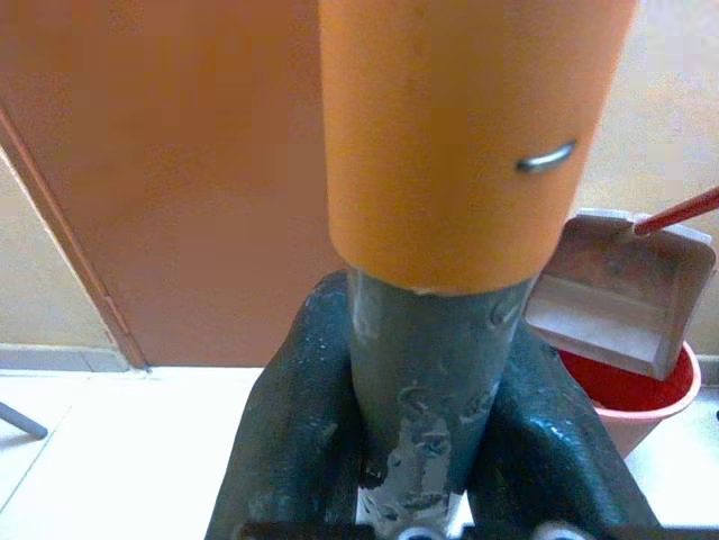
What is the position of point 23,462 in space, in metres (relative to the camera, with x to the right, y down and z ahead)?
(-0.668, 0.377, 0.899)

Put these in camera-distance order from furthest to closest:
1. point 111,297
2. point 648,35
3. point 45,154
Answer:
point 111,297 > point 45,154 > point 648,35

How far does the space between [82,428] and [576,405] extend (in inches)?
44.30

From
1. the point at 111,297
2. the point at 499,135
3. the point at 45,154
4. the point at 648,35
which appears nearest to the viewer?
the point at 499,135

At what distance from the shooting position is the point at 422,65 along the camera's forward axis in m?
0.042

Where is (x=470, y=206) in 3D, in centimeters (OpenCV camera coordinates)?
(1.1, -0.7, 4.9)

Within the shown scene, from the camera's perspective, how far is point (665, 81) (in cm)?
59.3

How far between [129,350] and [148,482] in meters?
0.303

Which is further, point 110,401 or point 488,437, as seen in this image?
point 110,401

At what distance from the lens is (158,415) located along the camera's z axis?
3.153 ft

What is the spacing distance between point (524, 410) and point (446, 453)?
0.49 inches

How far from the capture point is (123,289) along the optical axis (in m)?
0.907

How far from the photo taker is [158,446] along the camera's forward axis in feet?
2.976

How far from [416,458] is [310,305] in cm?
2.9

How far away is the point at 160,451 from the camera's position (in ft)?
2.947

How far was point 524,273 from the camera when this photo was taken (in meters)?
0.058

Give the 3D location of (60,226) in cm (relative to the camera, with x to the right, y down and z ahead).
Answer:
(-54.5, -7.9, 82.1)

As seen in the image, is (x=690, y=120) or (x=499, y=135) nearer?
(x=499, y=135)

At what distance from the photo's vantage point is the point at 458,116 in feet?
0.144

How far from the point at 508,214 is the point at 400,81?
0.019 meters

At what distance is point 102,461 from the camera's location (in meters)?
0.891

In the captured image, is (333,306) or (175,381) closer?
(333,306)
